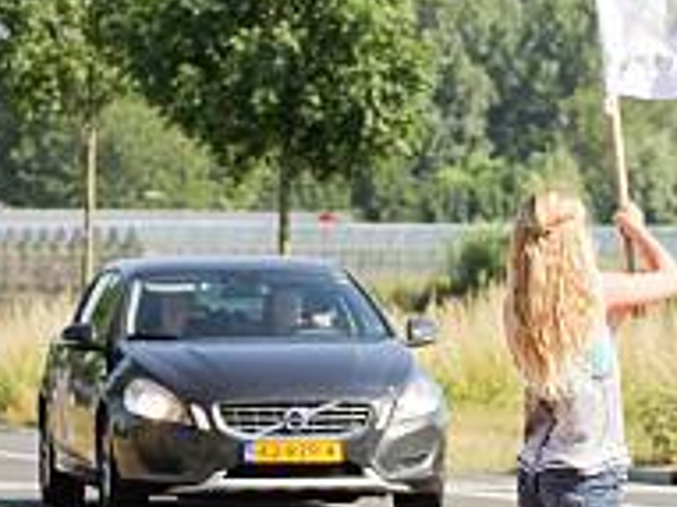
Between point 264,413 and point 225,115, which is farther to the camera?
point 225,115

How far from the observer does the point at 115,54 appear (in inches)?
1856

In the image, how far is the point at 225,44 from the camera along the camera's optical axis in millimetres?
41835

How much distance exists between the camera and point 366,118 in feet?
136

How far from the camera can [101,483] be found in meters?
23.3

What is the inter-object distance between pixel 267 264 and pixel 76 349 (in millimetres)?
1402

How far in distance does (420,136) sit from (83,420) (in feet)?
63.8

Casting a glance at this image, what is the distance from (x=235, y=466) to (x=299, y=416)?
499mm

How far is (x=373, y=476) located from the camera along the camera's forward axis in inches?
884

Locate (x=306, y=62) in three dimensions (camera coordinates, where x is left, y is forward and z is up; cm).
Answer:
(37, 4161, 223)

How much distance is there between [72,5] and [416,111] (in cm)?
743

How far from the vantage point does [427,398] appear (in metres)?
22.6

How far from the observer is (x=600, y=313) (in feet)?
32.6

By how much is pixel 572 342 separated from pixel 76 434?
1430 cm

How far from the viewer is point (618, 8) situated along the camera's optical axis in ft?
53.4

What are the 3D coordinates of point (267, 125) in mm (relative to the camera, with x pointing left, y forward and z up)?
(822, 41667, 1485)

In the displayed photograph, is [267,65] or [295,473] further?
[267,65]

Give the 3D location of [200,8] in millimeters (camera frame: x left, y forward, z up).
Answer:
(1617, 42078, 2870)

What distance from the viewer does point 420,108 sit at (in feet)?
139

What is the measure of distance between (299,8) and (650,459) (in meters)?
13.0
